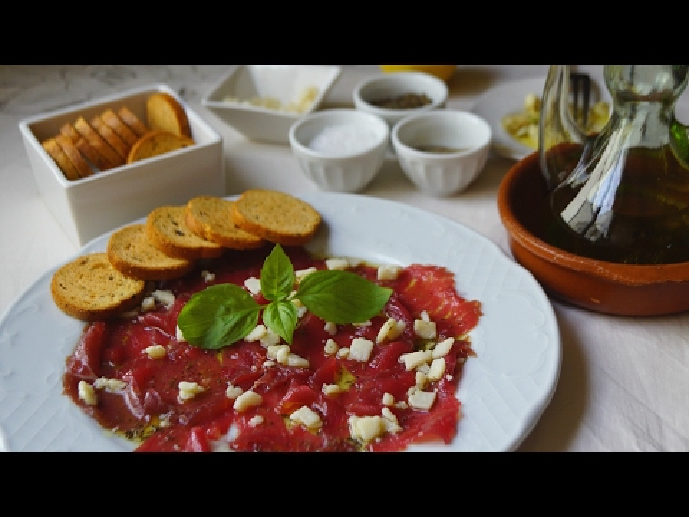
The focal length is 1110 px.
the white serving dish located at column 122, row 180 distance from lens = 0.624 m
real distance the spot at column 355, row 351 to the white serving dish located at column 122, row 180 = 0.173 m
the toasted bread slice located at column 95, row 289 observed depth = 0.580 m
sensor-to-spot at column 86, row 346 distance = 0.552 m
the basil sprig-the spot at column 105, row 79 closer to camera = the basil sprig
the spot at column 355, row 351 distance from viewpoint = 0.552 m
